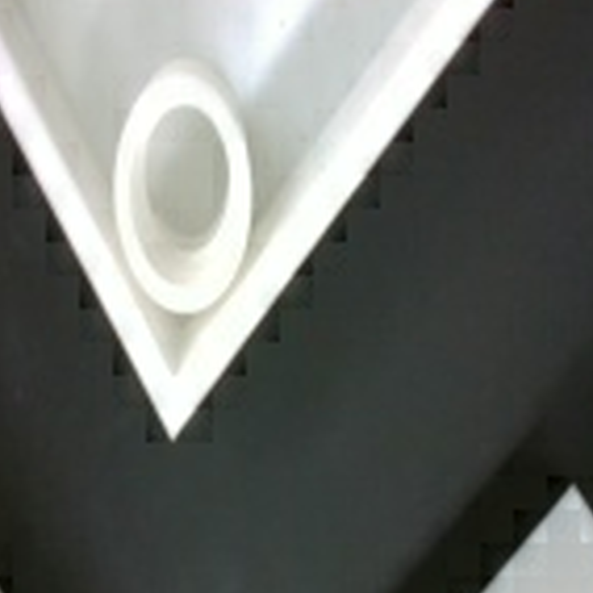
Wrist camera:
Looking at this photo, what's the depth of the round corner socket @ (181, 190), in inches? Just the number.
7.7
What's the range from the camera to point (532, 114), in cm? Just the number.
20.4
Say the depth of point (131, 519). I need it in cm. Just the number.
21.0
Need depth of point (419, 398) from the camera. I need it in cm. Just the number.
21.4
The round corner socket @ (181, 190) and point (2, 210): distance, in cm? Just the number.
5.4
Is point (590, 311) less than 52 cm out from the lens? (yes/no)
Yes
